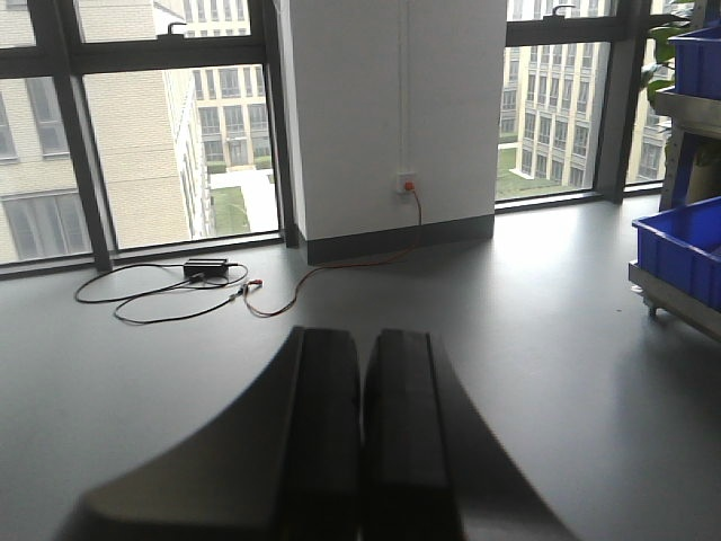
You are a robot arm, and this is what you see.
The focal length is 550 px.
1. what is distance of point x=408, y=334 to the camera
0.11 meters from the camera.
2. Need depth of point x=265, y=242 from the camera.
Roughly 2.65 meters.
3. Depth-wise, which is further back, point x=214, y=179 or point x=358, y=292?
Point x=214, y=179 lies farther out.
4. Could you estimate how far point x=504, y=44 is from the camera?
Roughly 2.33 meters.
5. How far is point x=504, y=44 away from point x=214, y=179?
roughly 1.40 meters
